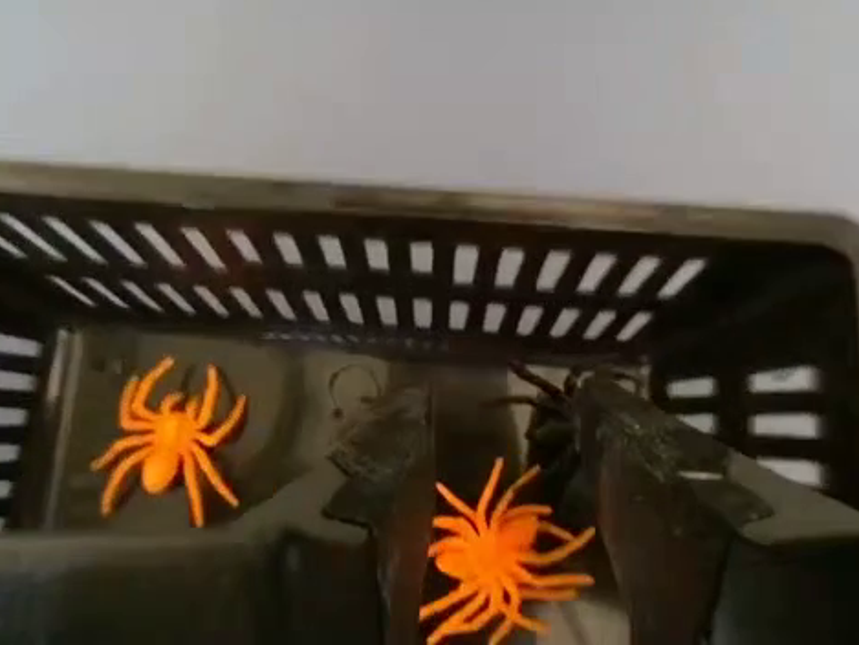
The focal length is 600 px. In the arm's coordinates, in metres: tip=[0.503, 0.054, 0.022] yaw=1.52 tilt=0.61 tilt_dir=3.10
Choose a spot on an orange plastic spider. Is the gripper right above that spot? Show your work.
Orange plastic spider: pixel (493, 548)
Going straight down, the gripper lands at: (498, 422)
Error right in the picture: about -0.002 m
Error up in the picture: about -0.024 m
Picture right, in the arm's axes = (cos(yaw), sin(yaw)) = (cos(1.52), sin(1.52)) = (0.051, 0.999)
Picture up, in the arm's axes = (-sin(yaw), cos(yaw)) = (-0.999, 0.051)
Move = error right * picture right + error up * picture up = -0.002 * (0.051, 0.999) + (-0.024) * (-0.999, 0.051) = (0.024, -0.003) m
Target = tip + move = (0.503, 0.054) + (0.024, -0.003) = (0.527, 0.051) m
Distance to move = sqrt(0.024^2 + (-0.003)^2) = 0.024 m
Lined up (within 0.02 m)? 0.024 >= 0.02, so no
